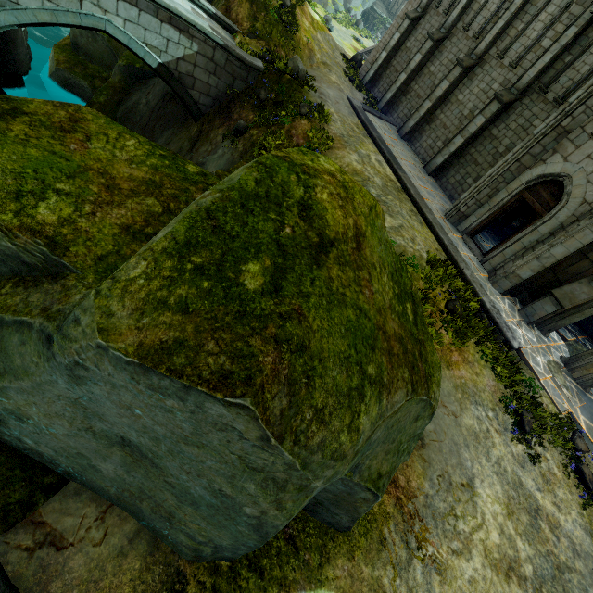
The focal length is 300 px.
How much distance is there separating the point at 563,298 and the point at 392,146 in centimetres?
1090

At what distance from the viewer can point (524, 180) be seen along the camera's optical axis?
11656 mm

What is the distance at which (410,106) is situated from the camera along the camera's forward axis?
1859 cm

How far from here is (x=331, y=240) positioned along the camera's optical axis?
2.98 metres

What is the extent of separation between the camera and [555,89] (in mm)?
12734

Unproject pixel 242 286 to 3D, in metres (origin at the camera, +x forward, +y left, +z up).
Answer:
(2.50, 0.46, 0.08)

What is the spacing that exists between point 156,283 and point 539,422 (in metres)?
10.4

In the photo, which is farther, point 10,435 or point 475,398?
point 475,398

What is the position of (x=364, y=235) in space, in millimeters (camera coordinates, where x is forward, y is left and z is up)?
(3494, -803, 715)

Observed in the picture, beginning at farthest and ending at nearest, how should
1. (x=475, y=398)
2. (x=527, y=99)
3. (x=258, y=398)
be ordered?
1. (x=527, y=99)
2. (x=475, y=398)
3. (x=258, y=398)

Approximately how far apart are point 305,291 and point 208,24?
1492 centimetres

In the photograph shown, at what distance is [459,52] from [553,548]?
70.9ft

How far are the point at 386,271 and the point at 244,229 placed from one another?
2.11m

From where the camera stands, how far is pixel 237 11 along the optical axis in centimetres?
1474

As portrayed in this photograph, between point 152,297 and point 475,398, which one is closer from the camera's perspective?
point 152,297

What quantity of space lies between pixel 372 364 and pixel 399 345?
0.82 meters

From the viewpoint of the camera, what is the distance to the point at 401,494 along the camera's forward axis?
5.45 m

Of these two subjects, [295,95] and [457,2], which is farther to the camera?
[457,2]

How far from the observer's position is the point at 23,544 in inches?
124

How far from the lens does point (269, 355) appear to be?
2.26 m

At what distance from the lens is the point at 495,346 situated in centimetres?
935

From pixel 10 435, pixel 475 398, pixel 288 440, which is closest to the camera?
pixel 288 440

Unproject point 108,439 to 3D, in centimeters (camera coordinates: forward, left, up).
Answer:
(303, 192, -146)
